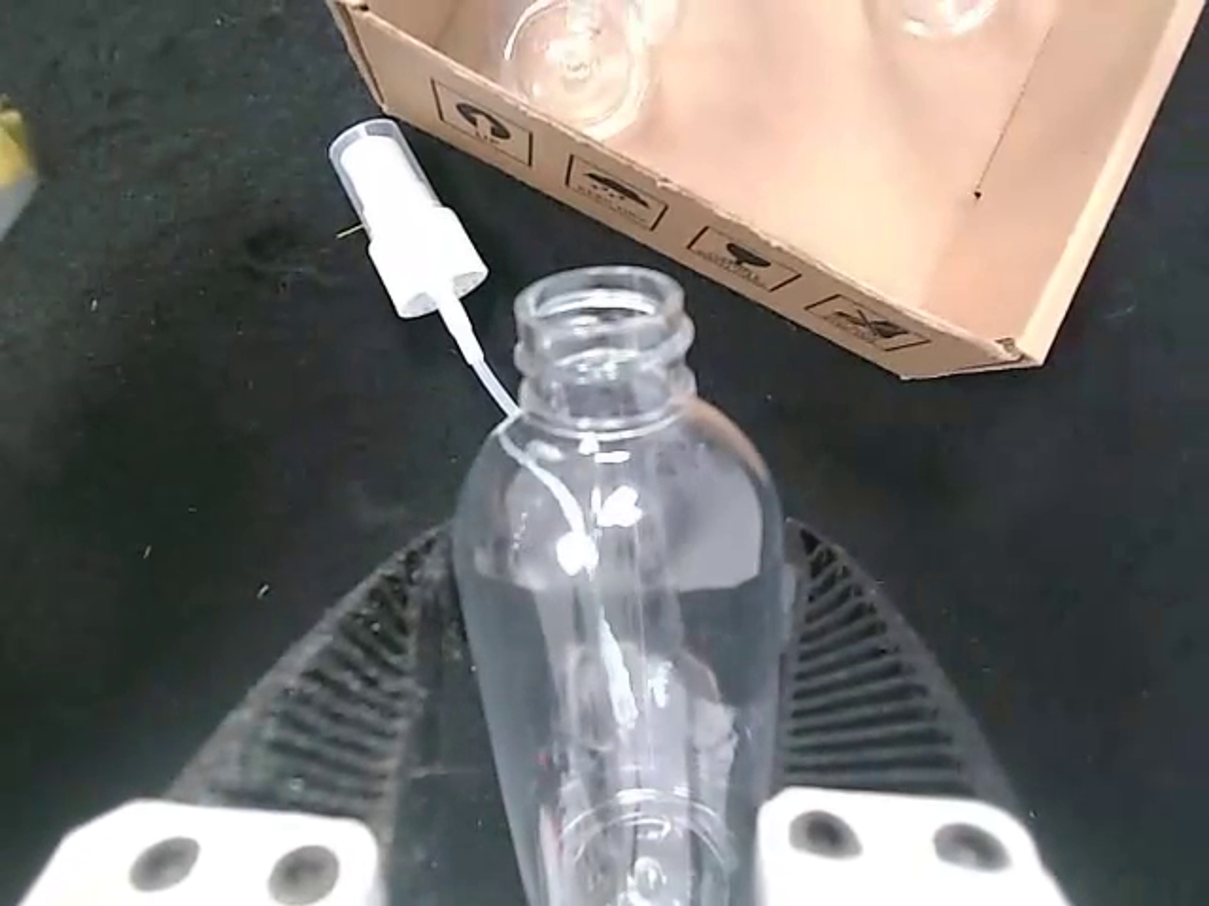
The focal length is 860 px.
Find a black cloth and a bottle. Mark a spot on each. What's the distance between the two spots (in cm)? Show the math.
Black cloth: at (229, 429), depth ≈ 21.3 cm
Bottle: at (618, 557), depth ≈ 10.8 cm
Difference across the image ≈ 9.5 cm
Depth difference = 21.3 − 10.8 = 10.5 cm
Straight-line distance = √(difference across the image² + depth difference²) = √(9.5² + 10.5²) = 14.2 cm
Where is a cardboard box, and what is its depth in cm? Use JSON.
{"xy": [909, 193], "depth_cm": 22.6}
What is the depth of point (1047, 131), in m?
0.20
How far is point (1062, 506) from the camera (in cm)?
22.9
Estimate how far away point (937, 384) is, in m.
0.23
